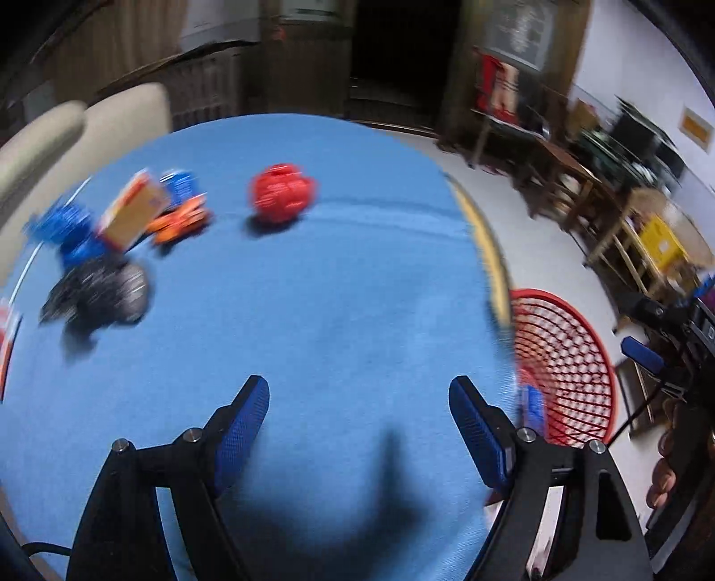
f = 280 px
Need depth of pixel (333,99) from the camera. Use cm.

About 178.2 centimetres

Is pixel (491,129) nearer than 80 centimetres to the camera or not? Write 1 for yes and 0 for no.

0

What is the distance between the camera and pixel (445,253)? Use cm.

About 26.1 centimetres

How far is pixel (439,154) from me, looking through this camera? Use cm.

About 191.1 centimetres

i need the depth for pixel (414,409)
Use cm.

About 17.0 centimetres

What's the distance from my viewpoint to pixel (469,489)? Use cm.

About 13.8 centimetres

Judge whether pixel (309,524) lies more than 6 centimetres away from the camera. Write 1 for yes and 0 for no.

1

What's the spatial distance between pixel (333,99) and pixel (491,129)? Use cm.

About 126.6 centimetres

